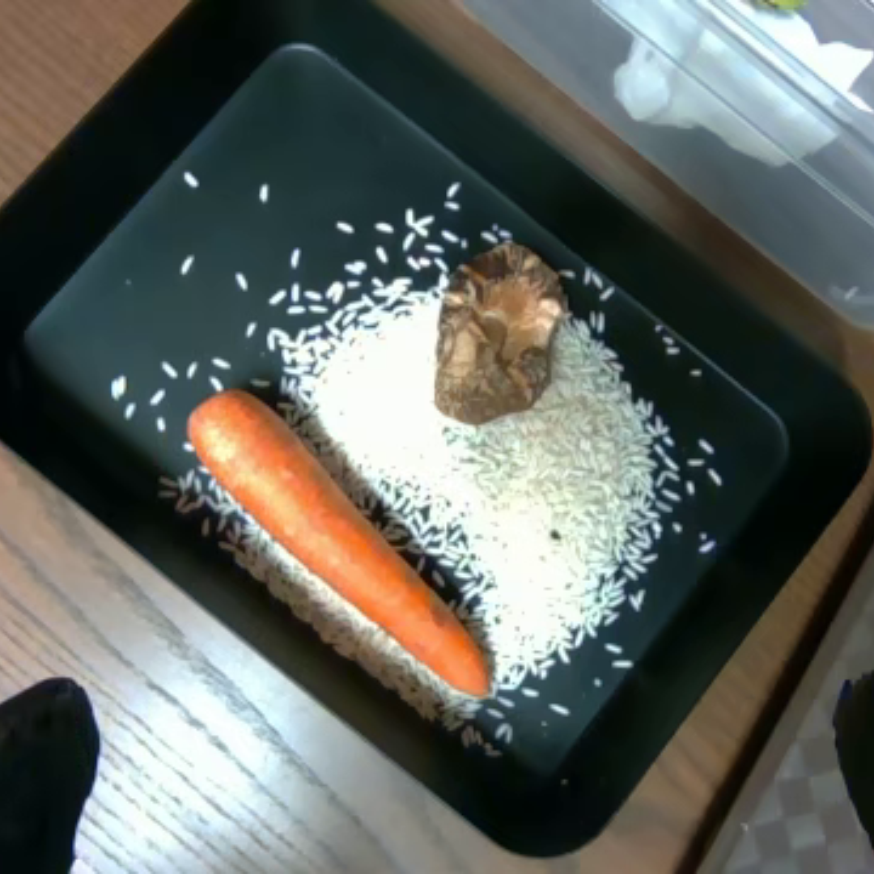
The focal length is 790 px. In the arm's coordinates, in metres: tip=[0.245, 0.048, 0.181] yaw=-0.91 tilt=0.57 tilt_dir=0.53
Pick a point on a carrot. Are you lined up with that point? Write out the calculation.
Carrot: at (256, 457)
Spot straight below the gripper: (424, 592)
Offset right in the picture: about -0.055 m
Offset up in the picture: about 0.044 m
Picture right, in the arm's axes = (cos(yaw), sin(yaw)) = (cos(-0.91), sin(-0.91)) = (0.614, -0.790)
Picture up, in the arm's axes = (-sin(yaw), cos(yaw)) = (0.790, 0.614)
Move = offset right * picture right + offset up * picture up = -0.055 * (0.614, -0.790) + 0.044 * (0.790, 0.614) = (0.001, 0.070) m
Target = tip + move = (0.245, 0.048) + (0.001, 0.070) = (0.246, 0.118) m
Distance to move = sqrt(0.001^2 + 0.070^2) = 0.070 m
Lined up (within 0.02 m)? 0.070 >= 0.02, so no
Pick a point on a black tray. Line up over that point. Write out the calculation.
Black tray: at (287, 95)
Spot straight below the gripper: (424, 592)
Offset right in the picture: about -0.053 m
Offset up in the picture: about 0.182 m
Picture right, in the arm's axes = (cos(yaw), sin(yaw)) = (cos(-0.91), sin(-0.91)) = (0.614, -0.790)
Picture up, in the arm's axes = (-sin(yaw), cos(yaw)) = (0.790, 0.614)
Move = offset right * picture right + offset up * picture up = -0.053 * (0.614, -0.790) + 0.182 * (0.790, 0.614) = (0.111, 0.154) m
Target = tip + move = (0.245, 0.048) + (0.111, 0.154) = (0.356, 0.202) m
Distance to move = sqrt(0.111^2 + 0.154^2) = 0.190 m
Already lined up (within 0.02 m)? 0.190 >= 0.02, so no
